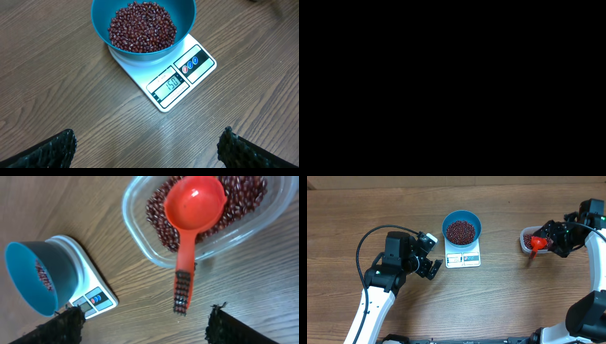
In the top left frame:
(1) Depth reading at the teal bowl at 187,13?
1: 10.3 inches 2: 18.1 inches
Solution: 1
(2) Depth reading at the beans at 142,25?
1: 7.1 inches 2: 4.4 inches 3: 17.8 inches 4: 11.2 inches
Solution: 4
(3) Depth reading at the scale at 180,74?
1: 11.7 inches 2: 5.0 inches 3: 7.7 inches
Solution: 1
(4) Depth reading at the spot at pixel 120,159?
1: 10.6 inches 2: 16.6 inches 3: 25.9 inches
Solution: 1
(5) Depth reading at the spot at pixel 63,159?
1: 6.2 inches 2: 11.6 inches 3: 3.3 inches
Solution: 3
